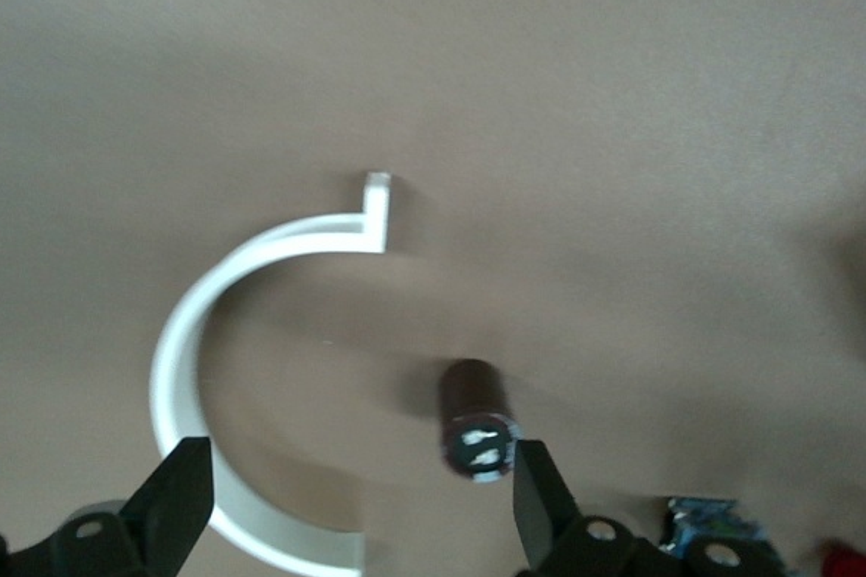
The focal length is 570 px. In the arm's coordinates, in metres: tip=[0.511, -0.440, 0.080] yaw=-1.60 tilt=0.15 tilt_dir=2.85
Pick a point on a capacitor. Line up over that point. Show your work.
Capacitor: at (477, 416)
Where the gripper would land: (382, 357)
Error right in the image ≈ 0.036 m
Error up in the image ≈ -0.005 m
Image right, in the arm's axes = (cos(yaw), sin(yaw)) = (cos(-1.60), sin(-1.60)) = (-0.029, -1.000)
Image up, in the arm's axes = (-sin(yaw), cos(yaw)) = (1.000, -0.029)
Move = error right × image right + error up × image up = 0.036 × (-0.029, -1.000) + (-0.005) × (1.000, -0.029) = (-0.006, -0.036) m
New position = tip + move = (0.511, -0.440) + (-0.006, -0.036) = (0.505, -0.476) m
Length of the move = √((-0.006)² + (-0.036)²) = 0.036 m
Lined up to begin with (within 0.02 m)? 0.036 ≥ 0.02, so no
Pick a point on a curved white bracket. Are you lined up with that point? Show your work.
Curved white bracket: at (188, 374)
Where the gripper would land: (382, 357)
Error right in the image ≈ -0.083 m
Error up in the image ≈ -0.004 m
Image right, in the arm's axes = (cos(yaw), sin(yaw)) = (cos(-1.60), sin(-1.60)) = (-0.029, -1.000)
Image up, in the arm's axes = (-sin(yaw), cos(yaw)) = (1.000, -0.029)
Move = error right × image right + error up × image up = -0.083 × (-0.029, -1.000) + (-0.004) × (1.000, -0.029) = (-0.002, 0.083) m
New position = tip + move = (0.511, -0.440) + (-0.002, 0.083) = (0.509, -0.357) m
Length of the move = √((-0.002)² + 0.083²) = 0.083 m
Lined up (within 0.02 m)? 0.083 ≥ 0.02, so no
